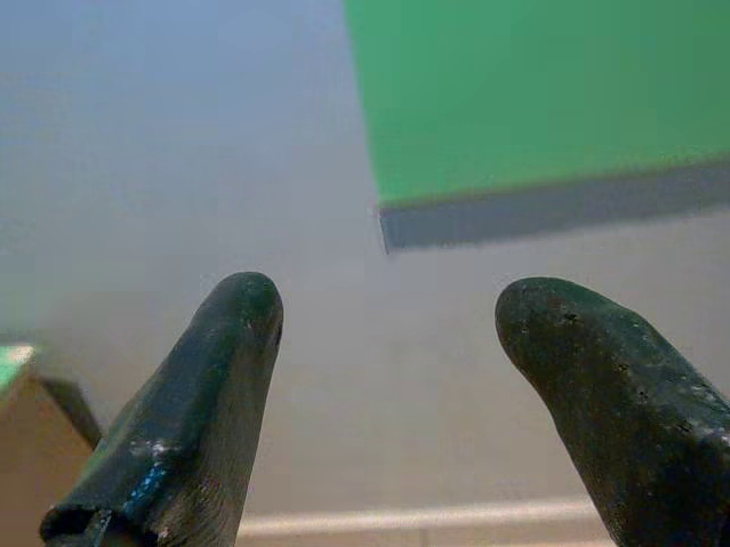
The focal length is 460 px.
Relative to the camera, the surface at (496, 219) sits at a depth of 15.9 inches.
Comparing the surface at (370, 198) with the surface at (535, 365), the nearer to the camera is the surface at (535, 365).
The depth of the surface at (528, 259) is 16.7 inches.
From the lens, the surface at (321, 231) is about 16.6 inches away.
The picture puts the surface at (235, 66) at a depth of 13.8 inches.
Judging by eye, the surface at (548, 214) is 15.7 inches from the camera.
